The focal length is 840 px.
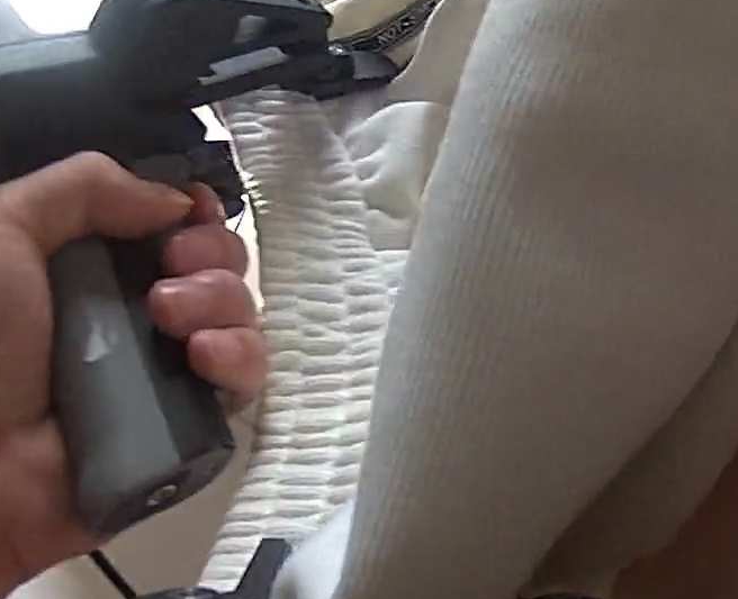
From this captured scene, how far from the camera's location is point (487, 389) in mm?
100

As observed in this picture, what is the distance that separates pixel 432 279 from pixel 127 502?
125mm

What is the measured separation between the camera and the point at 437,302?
100 millimetres

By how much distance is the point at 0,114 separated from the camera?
20.5 centimetres

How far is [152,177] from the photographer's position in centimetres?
25.1

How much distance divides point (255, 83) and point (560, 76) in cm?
23.9

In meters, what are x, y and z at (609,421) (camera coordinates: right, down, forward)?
(0.030, 0.015, 0.100)

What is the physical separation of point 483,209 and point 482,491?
0.034 m

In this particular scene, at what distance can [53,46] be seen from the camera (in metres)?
0.224

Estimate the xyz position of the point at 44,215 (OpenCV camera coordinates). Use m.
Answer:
(-0.086, -0.023, 0.210)

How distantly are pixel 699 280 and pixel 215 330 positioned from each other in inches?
5.98

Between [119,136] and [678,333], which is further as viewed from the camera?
[119,136]

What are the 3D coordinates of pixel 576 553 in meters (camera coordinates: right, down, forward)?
(0.030, 0.036, 0.113)

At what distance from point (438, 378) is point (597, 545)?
3.7 centimetres

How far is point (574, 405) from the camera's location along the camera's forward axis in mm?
99

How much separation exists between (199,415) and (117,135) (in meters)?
0.091

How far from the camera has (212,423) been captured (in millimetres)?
214

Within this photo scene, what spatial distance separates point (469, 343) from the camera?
10.0cm

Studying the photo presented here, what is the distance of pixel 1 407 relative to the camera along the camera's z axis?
0.643 feet
